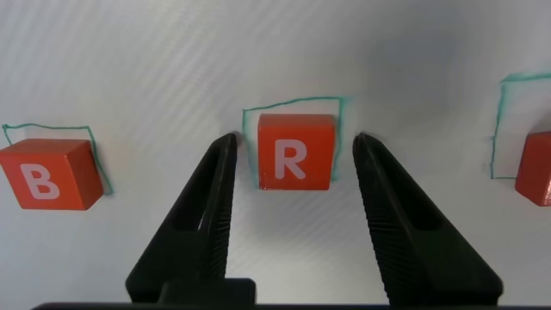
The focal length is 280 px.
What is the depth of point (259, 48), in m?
0.11
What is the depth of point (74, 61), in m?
0.11
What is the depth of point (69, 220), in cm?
14.6
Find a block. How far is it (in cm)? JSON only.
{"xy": [48, 164], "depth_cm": 11.5}
